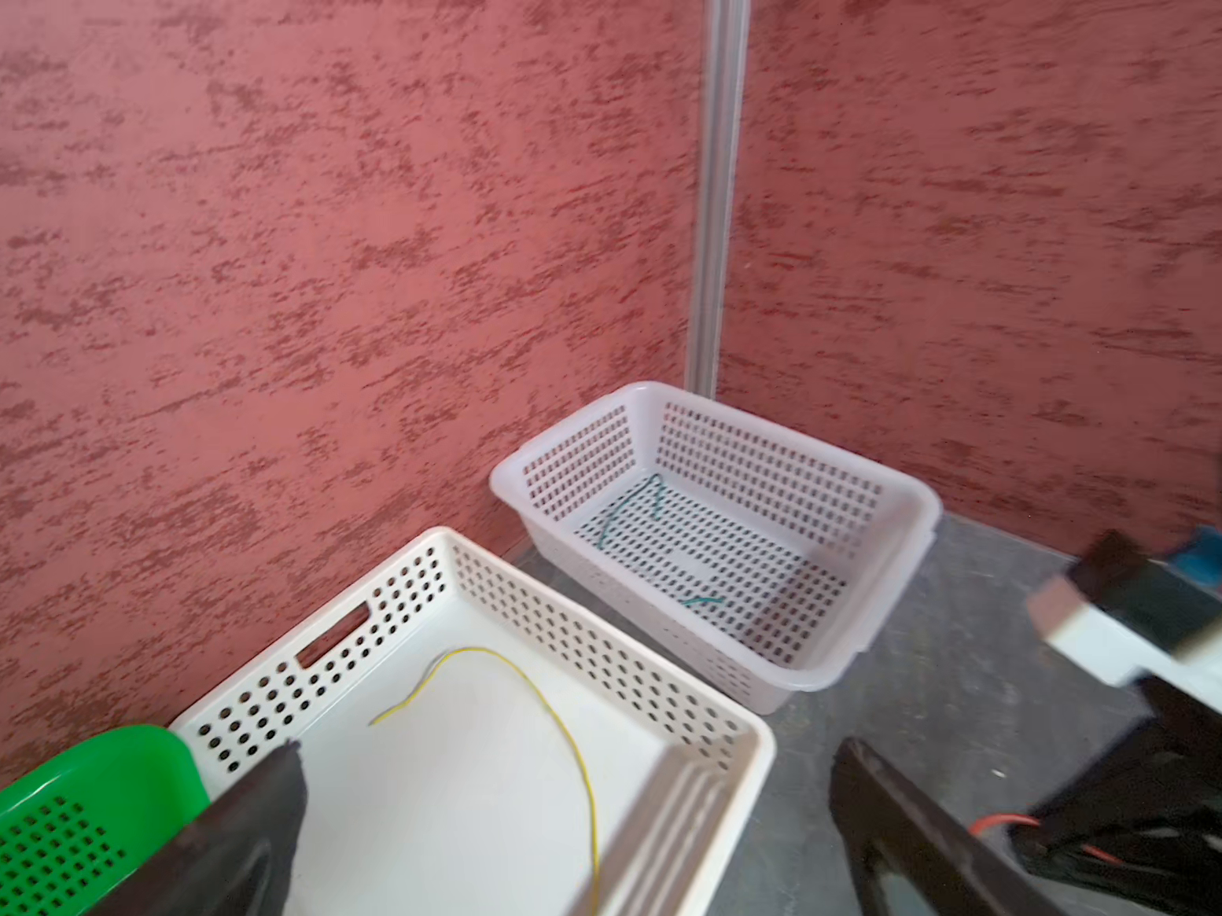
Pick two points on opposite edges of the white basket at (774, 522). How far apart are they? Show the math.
True span ≈ 35.6 cm
Opposite edges: (584, 408), (878, 628)
Span in pixels = √((878 − 584)² + (628 − 408)²) = 367 px
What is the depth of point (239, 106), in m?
0.298
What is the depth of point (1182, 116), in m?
0.416
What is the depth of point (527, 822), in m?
0.379
